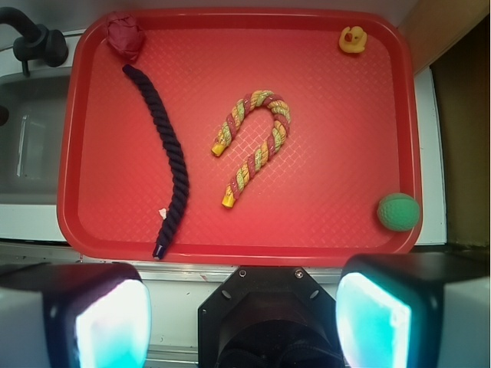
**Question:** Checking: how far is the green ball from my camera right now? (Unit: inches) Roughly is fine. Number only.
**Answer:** 10

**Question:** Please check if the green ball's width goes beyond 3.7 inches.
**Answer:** no

